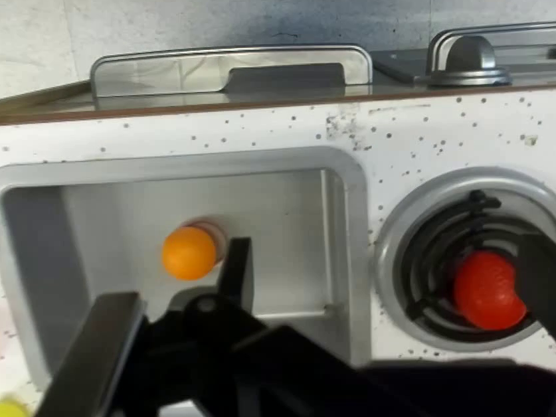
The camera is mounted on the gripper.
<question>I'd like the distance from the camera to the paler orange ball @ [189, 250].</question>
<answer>0.384 m.</answer>
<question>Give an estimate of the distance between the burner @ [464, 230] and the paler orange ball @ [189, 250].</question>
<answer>I get 0.207 m.</answer>
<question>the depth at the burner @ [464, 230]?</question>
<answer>Somewhere near 0.315 m.</answer>
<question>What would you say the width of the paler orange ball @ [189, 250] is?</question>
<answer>Looks like 0.043 m.</answer>
